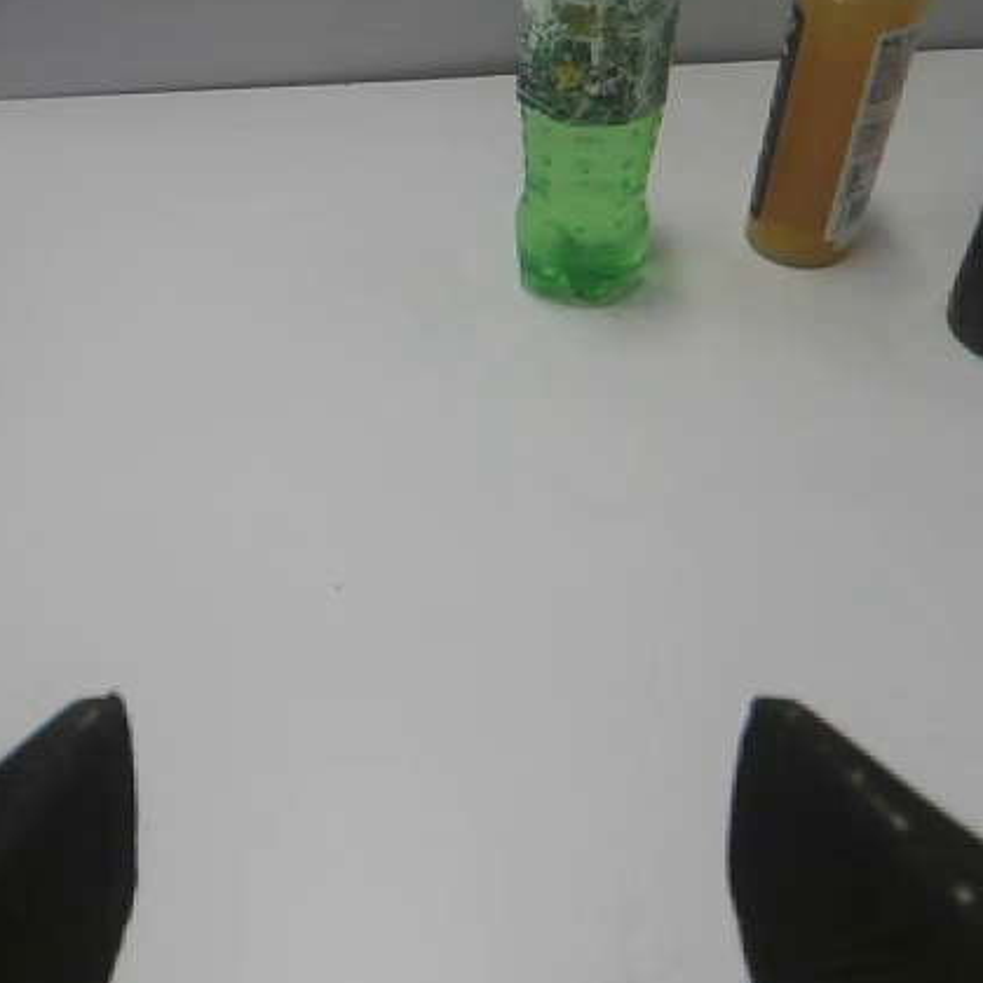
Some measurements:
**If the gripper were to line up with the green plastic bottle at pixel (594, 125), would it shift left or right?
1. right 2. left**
1.

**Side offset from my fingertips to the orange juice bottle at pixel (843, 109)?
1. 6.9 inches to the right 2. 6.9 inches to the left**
1.

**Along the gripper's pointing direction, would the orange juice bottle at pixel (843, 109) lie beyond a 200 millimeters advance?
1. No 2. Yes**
2.

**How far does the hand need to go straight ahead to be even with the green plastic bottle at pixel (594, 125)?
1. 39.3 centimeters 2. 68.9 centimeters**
1.

